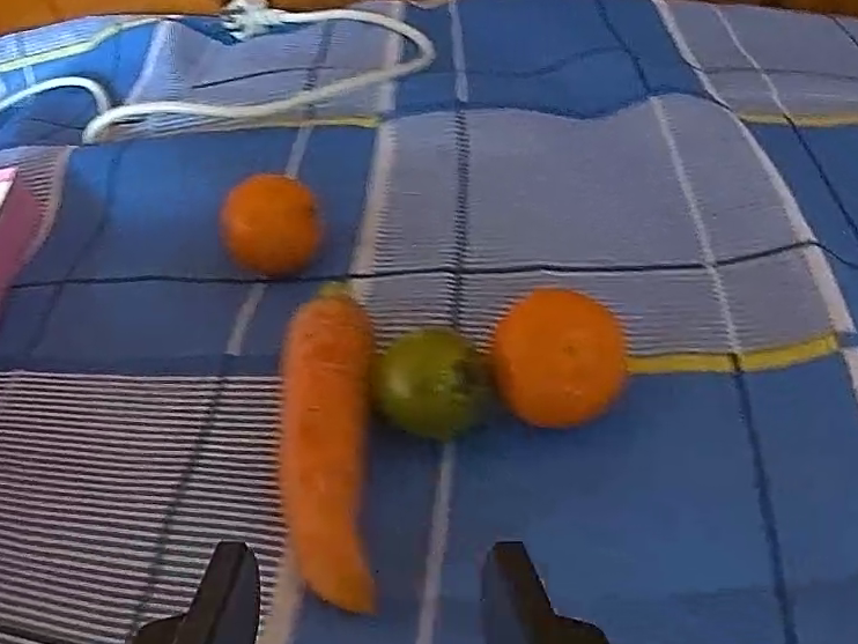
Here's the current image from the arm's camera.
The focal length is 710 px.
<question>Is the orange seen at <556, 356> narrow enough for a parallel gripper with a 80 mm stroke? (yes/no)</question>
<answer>Yes.</answer>
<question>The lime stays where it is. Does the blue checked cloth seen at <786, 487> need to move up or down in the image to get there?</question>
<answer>Up.</answer>
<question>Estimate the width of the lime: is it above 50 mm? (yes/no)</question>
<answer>No.</answer>
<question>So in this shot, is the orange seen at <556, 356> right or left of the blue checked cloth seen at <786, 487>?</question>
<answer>Left.</answer>
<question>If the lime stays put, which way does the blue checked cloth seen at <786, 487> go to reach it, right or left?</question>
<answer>Left.</answer>
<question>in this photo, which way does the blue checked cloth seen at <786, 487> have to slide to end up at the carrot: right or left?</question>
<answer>Left.</answer>
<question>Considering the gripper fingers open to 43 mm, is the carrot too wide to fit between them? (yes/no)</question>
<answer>No.</answer>
